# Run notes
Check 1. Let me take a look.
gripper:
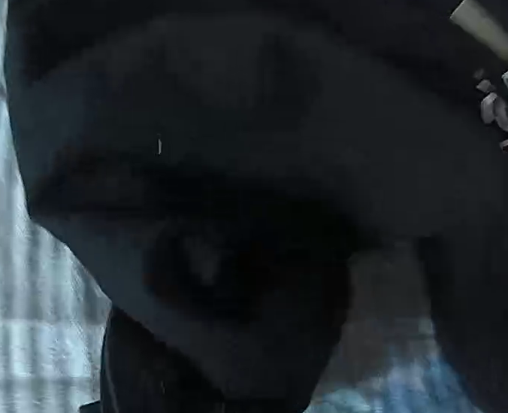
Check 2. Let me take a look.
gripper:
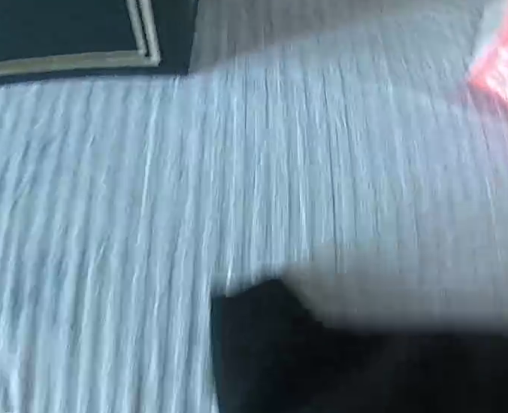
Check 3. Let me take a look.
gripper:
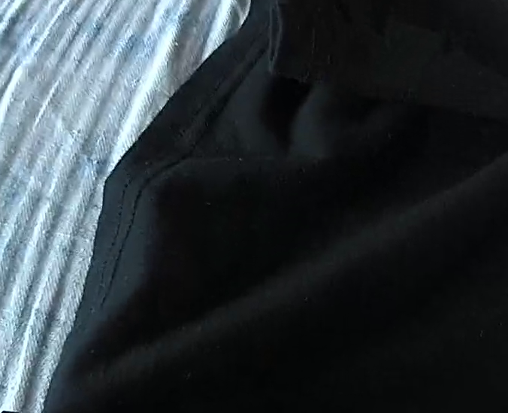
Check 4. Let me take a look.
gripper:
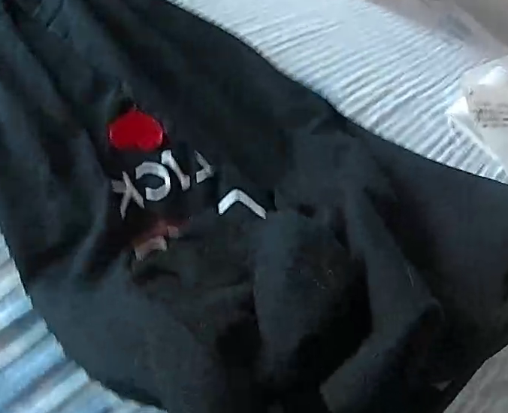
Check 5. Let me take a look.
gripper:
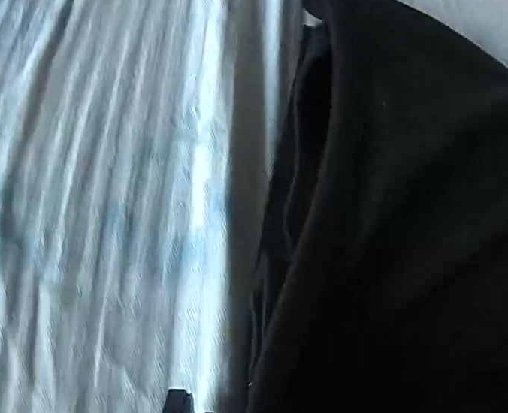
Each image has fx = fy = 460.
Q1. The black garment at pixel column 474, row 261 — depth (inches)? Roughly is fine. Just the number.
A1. 5

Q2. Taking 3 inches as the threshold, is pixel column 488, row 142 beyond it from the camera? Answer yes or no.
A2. Yes.

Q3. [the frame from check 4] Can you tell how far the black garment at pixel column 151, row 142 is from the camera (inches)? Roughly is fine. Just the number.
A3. 11

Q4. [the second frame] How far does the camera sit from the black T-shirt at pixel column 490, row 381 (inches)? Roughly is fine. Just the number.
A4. 7

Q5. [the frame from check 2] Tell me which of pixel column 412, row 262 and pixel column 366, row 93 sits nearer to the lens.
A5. pixel column 412, row 262

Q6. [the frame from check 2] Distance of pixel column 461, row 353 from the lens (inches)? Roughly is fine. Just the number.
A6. 7

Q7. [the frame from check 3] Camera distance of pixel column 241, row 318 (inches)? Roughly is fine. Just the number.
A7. 4

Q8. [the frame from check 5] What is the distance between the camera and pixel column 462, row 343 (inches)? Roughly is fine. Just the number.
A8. 5

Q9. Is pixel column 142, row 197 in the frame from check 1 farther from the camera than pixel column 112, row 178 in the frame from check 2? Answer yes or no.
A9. No.

